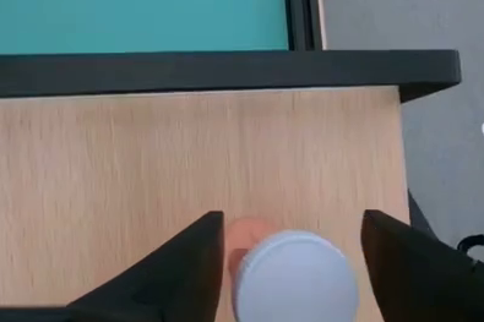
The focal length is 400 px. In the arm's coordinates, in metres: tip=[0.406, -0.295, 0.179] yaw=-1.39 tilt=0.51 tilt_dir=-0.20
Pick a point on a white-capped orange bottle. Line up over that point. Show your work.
White-capped orange bottle: at (297, 295)
Where the gripper would land: (292, 224)
Error right in the image ≈ -0.007 m
Error up in the image ≈ -0.014 m
Image right, in the arm's axes = (cos(yaw), sin(yaw)) = (cos(-1.39), sin(-1.39)) = (0.180, -0.984)
Image up, in the arm's axes = (-sin(yaw), cos(yaw)) = (0.984, 0.180)
Move = error right × image right + error up × image up = -0.007 × (0.180, -0.984) + (-0.014) × (0.984, 0.180) = (-0.015, 0.004) m
New position = tip + move = (0.406, -0.295) + (-0.015, 0.004) = (0.391, -0.291) m
Distance to move = √((-0.015)² + 0.004²) = 0.016 m
Lined up before moving (within 0.02 m)? 0.016 < 0.02, so yes
